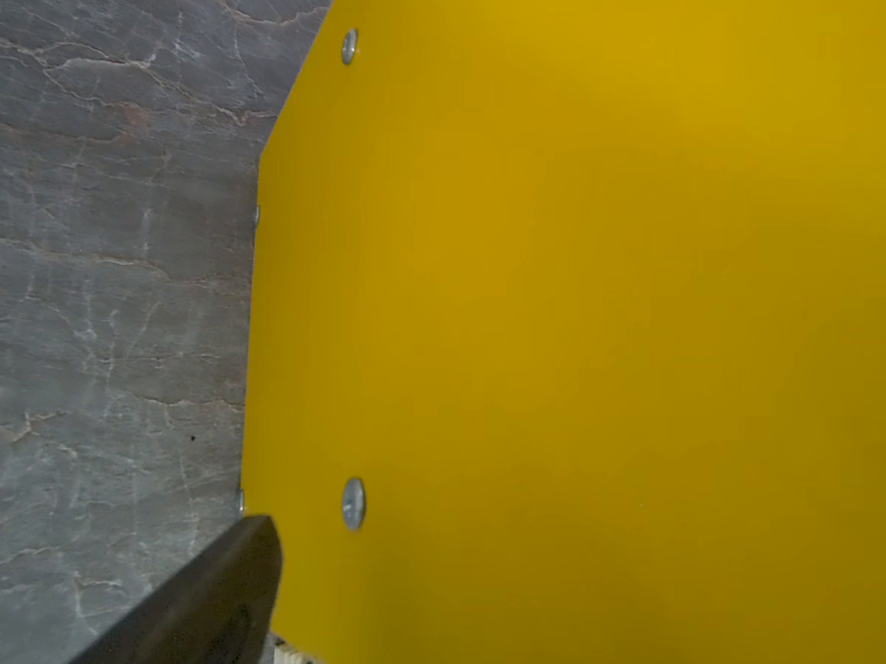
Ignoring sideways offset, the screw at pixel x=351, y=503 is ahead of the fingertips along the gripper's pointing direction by 2.2 centimeters.
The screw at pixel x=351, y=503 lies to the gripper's left.
